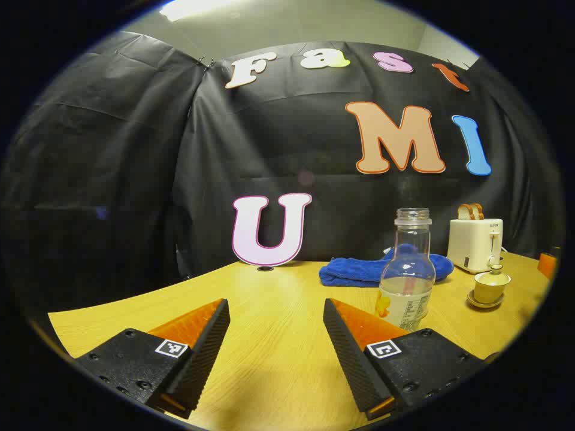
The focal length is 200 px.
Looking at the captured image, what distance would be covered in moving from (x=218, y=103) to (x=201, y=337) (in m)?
1.04

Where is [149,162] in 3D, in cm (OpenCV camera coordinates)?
(-56.0, -25.0, 61.1)

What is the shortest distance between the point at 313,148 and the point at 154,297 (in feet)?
2.37

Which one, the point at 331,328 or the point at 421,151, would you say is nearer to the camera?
the point at 331,328

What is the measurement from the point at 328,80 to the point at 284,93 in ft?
0.68

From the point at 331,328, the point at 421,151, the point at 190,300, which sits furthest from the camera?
the point at 421,151

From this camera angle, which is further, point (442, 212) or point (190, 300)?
point (442, 212)

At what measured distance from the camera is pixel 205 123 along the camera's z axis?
0.75 m

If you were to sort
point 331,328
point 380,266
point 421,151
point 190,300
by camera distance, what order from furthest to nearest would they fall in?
point 421,151 > point 380,266 > point 190,300 > point 331,328

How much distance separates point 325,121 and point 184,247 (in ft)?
2.66

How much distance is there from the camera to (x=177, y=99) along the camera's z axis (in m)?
0.68

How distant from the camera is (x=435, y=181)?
1.793ft

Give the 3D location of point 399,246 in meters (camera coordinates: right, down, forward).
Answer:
(0.118, 0.036, 0.175)

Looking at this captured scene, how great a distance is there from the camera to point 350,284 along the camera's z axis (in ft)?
1.40

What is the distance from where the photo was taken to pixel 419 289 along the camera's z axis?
0.468 feet

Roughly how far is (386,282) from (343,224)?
519 mm

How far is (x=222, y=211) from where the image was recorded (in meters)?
0.75

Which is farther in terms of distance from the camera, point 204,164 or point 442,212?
point 204,164

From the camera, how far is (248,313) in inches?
11.76

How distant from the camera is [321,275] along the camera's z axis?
46.0cm

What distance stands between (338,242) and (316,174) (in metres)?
0.30

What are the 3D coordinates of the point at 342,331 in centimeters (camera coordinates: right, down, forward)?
(3.3, 7.7, 9.1)

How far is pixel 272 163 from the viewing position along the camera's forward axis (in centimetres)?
73.5
